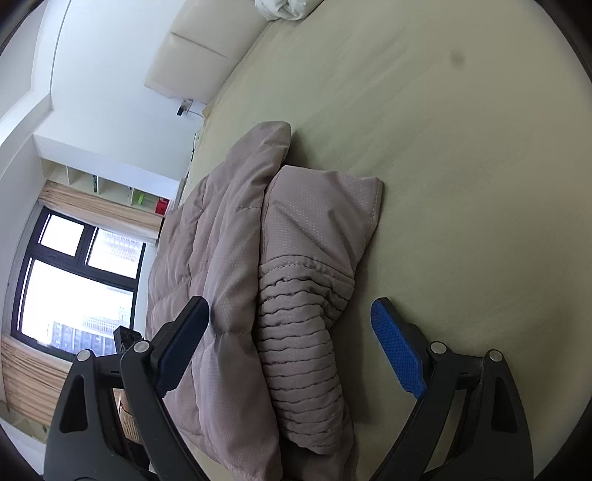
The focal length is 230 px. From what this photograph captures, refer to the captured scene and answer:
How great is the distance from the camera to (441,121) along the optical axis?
73 mm

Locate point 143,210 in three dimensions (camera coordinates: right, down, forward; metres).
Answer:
(-1.717, -0.413, 2.281)

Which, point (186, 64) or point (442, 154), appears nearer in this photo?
point (442, 154)

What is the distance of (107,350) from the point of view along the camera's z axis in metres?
1.89

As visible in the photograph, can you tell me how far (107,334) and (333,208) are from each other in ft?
10.15

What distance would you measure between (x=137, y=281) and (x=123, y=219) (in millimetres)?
784

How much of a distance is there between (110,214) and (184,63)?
6.272ft

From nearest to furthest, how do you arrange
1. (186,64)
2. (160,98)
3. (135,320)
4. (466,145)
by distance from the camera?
(466,145), (186,64), (160,98), (135,320)

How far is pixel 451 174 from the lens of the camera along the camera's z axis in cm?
7.0

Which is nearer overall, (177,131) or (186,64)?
(186,64)

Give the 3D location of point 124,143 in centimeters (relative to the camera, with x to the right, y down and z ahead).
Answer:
(-160.4, -99.4, 162.8)

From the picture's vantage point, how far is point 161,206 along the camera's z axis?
7.514ft

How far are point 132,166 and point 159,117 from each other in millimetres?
509

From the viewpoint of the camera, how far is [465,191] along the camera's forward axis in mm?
64

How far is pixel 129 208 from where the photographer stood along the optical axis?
2.17 m

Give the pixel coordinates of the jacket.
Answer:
(221,259)

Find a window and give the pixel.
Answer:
(74, 278)

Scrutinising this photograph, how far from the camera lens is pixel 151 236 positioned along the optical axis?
2.27 metres

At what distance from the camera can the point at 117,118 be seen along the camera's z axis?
144.1 cm
